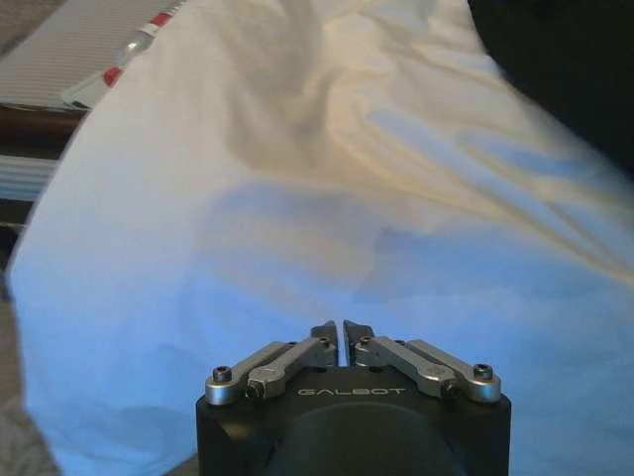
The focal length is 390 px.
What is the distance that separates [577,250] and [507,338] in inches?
2.87

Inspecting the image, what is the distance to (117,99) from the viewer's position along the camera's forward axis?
0.301 meters

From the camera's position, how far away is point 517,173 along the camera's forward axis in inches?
10.65

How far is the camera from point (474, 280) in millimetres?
252

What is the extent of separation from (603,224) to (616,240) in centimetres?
1.3

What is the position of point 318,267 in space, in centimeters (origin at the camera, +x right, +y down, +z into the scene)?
(0.0, 1.5, 25.4)

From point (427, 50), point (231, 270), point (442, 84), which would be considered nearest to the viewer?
point (231, 270)

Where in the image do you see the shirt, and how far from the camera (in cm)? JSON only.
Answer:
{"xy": [565, 69], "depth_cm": 31.6}

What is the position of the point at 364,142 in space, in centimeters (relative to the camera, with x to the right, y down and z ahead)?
(3.7, -8.1, 31.2)

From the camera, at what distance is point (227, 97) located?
0.300 metres

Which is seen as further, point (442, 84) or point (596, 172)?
point (442, 84)

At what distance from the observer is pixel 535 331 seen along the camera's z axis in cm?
25.6

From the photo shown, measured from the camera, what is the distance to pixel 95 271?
0.265 m

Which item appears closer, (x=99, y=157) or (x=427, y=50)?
(x=99, y=157)

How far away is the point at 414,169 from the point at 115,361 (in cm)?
24.8

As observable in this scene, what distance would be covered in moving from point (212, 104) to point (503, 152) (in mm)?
218

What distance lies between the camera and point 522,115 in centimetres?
29.8

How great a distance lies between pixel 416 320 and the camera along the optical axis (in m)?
0.256
